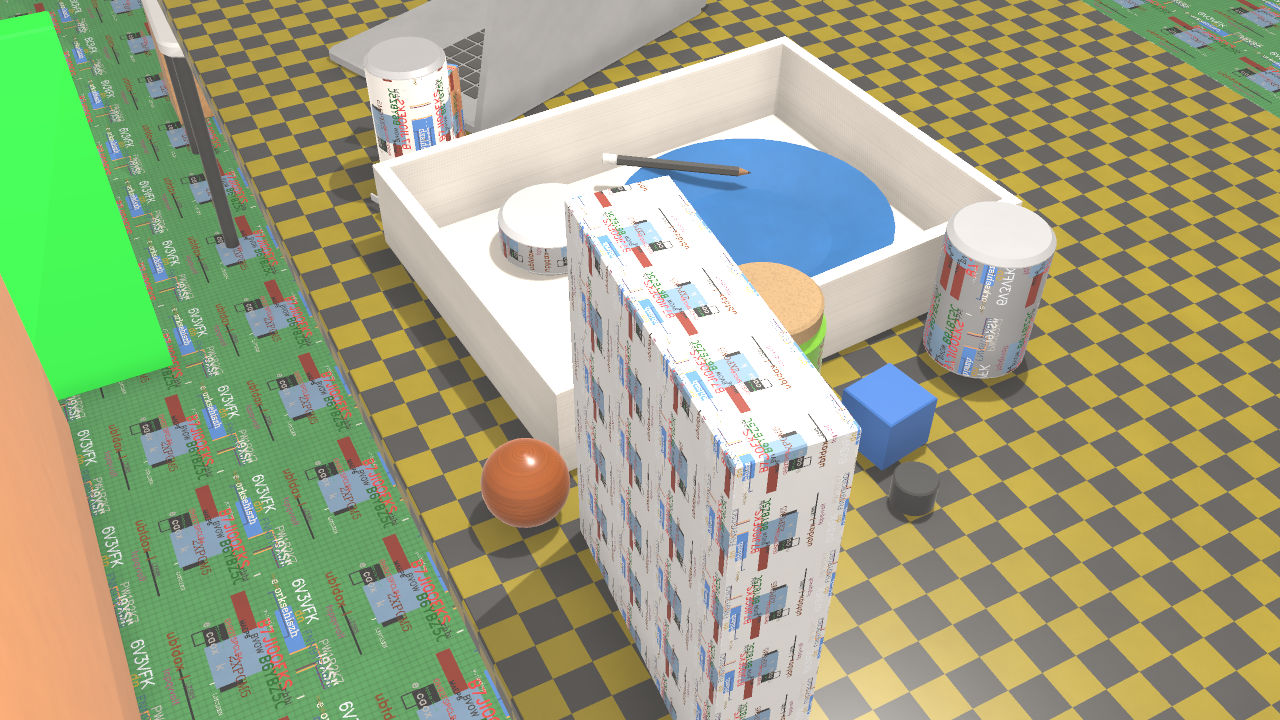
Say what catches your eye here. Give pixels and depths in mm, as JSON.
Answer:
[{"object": "can", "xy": [537, 228], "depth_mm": 954}, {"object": "cylinder", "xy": [914, 488], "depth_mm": 779}]

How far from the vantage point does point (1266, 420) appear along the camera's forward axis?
33.68 inches

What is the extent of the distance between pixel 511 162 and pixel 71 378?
1.459 m

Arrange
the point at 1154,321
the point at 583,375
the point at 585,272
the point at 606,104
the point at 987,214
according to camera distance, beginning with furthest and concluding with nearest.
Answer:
1. the point at 606,104
2. the point at 1154,321
3. the point at 987,214
4. the point at 583,375
5. the point at 585,272

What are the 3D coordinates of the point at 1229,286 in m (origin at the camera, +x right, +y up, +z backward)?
(0.466, 0.058, -0.964)

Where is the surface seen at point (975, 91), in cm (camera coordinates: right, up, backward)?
(32.5, 26.0, -118.1)

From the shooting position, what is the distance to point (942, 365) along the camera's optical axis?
0.888m

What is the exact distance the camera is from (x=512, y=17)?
40.63 inches

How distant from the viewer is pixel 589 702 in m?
0.691

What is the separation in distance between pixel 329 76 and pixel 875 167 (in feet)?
1.779

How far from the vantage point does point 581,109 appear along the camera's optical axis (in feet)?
3.339

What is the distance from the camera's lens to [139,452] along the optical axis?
2.076 metres

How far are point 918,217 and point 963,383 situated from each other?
0.630 ft

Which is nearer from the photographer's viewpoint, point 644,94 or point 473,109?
point 644,94

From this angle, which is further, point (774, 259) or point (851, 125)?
point (851, 125)

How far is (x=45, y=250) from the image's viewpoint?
197.8 centimetres

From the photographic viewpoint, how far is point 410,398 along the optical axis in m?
0.869

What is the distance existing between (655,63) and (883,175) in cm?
29.8
